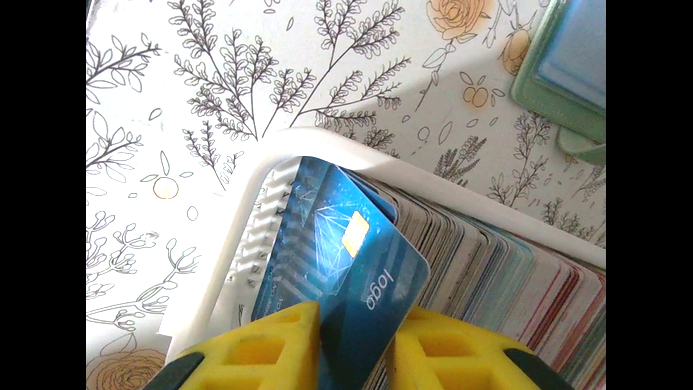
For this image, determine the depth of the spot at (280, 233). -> 13 centimetres.
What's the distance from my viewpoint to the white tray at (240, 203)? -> 9 centimetres.
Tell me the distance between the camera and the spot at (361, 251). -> 8 centimetres.
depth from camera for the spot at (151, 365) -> 14 centimetres.
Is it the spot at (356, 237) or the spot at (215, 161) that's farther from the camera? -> The spot at (215, 161).
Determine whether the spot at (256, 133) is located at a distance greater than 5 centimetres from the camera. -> Yes.
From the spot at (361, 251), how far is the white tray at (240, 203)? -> 4 centimetres.
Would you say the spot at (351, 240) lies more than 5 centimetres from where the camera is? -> Yes.
